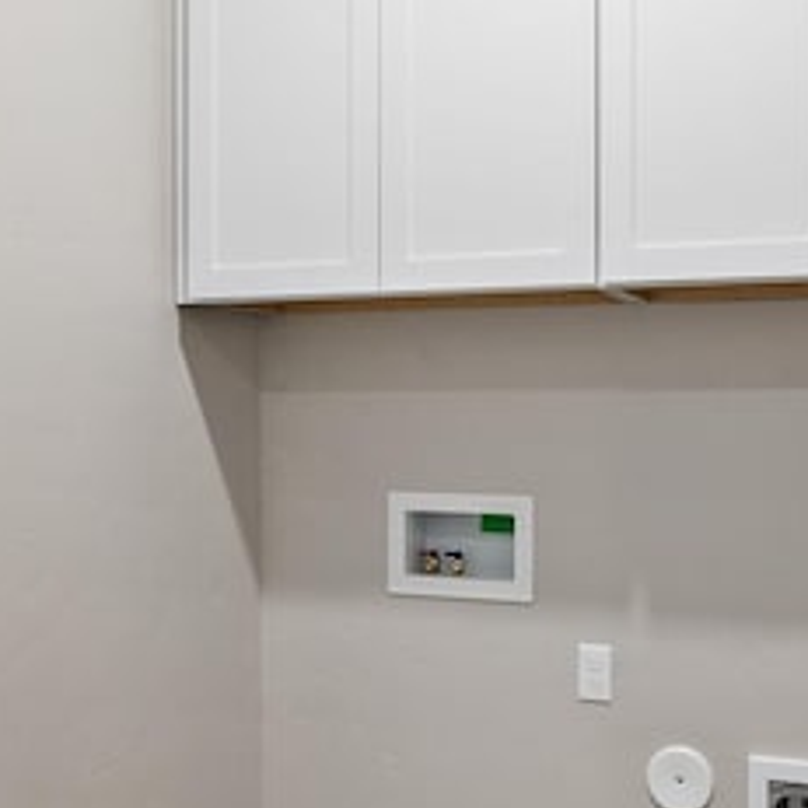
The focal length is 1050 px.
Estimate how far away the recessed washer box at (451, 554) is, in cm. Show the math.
Edges: (387, 546), (533, 546)
Physical size ≈ 30.8 cm
Size in the image = 533 − 387 = 146 px
Distance from the camera = focal length × physical size / size in the image = 1050 × 30.8 / 146 = 221.5 cm
